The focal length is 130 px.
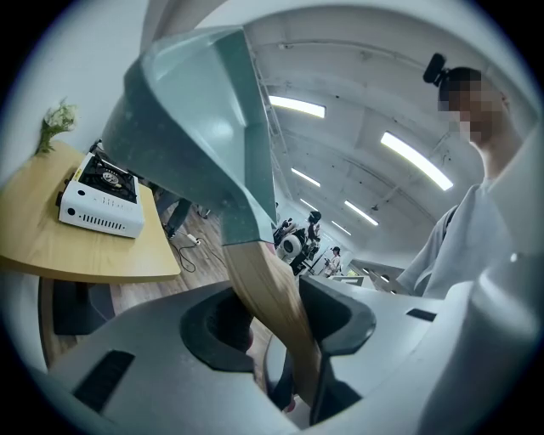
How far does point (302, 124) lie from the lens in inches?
110.32

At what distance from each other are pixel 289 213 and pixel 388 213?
14.666ft

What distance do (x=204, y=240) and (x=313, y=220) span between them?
1.834 metres

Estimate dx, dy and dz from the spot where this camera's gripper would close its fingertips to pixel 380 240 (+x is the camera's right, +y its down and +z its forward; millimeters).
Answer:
(4579, 1007, 4413)

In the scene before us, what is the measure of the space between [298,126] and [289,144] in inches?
51.00

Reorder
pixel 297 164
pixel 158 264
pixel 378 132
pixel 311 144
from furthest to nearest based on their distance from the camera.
pixel 297 164 > pixel 311 144 > pixel 378 132 > pixel 158 264

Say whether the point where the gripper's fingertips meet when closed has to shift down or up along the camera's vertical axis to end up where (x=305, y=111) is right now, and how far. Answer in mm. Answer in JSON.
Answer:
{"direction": "up", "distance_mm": 1802}

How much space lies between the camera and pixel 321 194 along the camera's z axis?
5.972 metres

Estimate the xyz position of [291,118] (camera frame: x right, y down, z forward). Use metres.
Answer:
(0.480, -2.529, 2.828)

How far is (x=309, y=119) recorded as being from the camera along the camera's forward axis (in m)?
2.502

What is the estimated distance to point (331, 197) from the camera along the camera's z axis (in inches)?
217.70

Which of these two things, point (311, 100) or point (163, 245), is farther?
point (311, 100)

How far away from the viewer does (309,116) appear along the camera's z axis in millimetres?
2433

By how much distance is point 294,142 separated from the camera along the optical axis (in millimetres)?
3981

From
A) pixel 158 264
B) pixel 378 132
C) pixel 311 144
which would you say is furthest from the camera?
pixel 311 144

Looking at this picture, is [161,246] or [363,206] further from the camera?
[363,206]

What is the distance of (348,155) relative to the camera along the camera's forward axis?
2667 mm

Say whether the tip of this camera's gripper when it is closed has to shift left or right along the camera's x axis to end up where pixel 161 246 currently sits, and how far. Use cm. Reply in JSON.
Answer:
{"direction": "left", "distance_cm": 41.9}

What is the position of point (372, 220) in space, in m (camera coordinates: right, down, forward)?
(2.874, 0.123, 3.175)

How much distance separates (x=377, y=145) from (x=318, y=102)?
4.676 ft

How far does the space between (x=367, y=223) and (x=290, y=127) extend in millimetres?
4857

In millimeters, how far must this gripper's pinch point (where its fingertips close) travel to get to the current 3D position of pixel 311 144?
4249

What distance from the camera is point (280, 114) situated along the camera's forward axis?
2928 mm

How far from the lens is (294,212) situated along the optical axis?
6.722m

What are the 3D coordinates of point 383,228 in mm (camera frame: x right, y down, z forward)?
(4109, 476, 3905)

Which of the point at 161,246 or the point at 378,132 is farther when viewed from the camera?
the point at 378,132

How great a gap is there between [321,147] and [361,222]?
4094 millimetres
